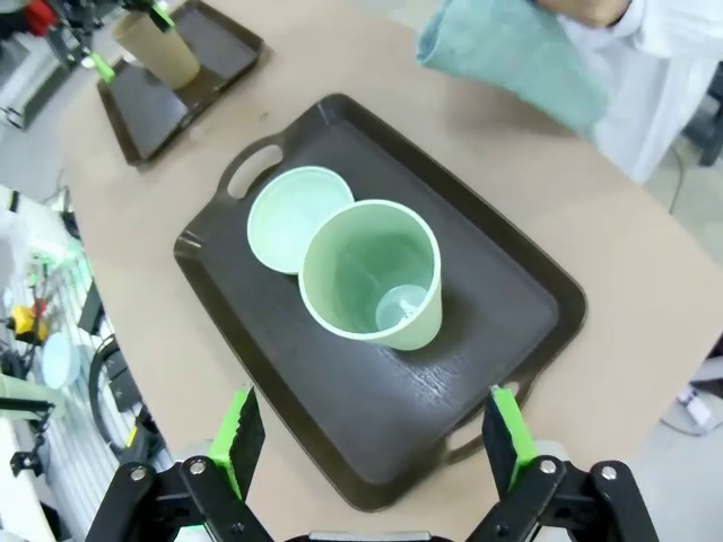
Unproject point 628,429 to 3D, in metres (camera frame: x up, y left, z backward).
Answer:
(-0.138, -0.244, -0.309)

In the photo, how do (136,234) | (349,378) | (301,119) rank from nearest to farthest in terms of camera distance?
(349,378)
(301,119)
(136,234)

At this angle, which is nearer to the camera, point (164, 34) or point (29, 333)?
point (164, 34)

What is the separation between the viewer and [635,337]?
0.329 meters

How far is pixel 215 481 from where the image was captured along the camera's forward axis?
88 mm

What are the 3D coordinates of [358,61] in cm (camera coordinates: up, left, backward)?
(29.7, 1.0, -50.1)

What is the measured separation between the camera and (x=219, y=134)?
0.531 meters

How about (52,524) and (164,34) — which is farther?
(52,524)

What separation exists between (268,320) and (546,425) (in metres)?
0.299

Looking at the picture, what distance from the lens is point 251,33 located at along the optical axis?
551 millimetres

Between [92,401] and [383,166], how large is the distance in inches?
27.18

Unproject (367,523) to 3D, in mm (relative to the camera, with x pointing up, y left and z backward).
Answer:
(-236, -2, -351)

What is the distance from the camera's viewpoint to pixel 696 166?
1.169 m

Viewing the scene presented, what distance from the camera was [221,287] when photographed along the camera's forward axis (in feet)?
1.494

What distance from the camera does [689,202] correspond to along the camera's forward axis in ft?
3.791

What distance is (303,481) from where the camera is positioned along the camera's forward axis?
37.8cm

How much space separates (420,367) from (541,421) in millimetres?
125

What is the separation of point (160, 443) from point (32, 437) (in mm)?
391

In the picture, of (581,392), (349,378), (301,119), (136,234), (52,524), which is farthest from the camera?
(52,524)

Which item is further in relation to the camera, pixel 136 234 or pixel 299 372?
pixel 136 234

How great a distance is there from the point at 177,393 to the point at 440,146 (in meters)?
0.418

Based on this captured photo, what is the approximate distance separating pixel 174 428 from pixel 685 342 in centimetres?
56.6

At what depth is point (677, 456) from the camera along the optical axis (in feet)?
2.910
